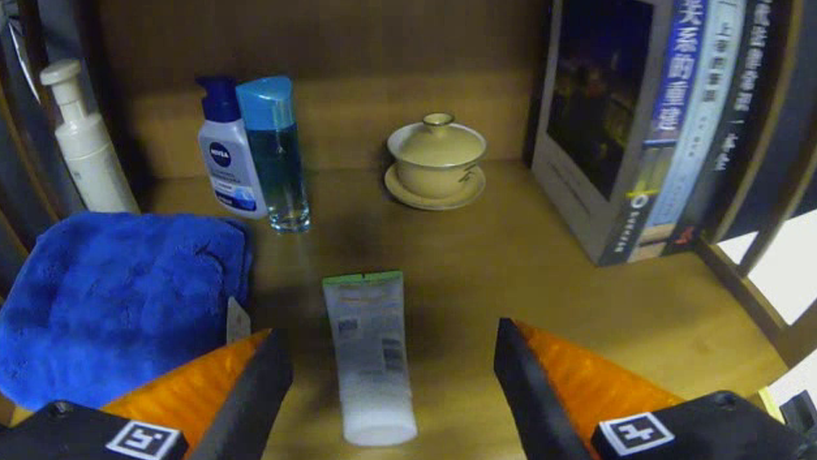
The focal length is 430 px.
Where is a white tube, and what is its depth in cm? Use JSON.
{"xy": [361, 296], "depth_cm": 26.4}
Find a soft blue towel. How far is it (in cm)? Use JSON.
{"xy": [112, 316], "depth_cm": 18.8}
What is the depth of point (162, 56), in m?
0.35
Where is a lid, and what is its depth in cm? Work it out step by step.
Location: (437, 142)
Endpoints: (391, 139), (484, 139)
Size in pixels = 484 - 391 = 93 px
Real size: about 7.9 cm
Distance from the camera = focal length * real size / size in pixels = 430 * 7.9 / 93 = 36.5 cm
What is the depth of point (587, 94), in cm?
30.4
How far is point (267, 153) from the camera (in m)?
0.29
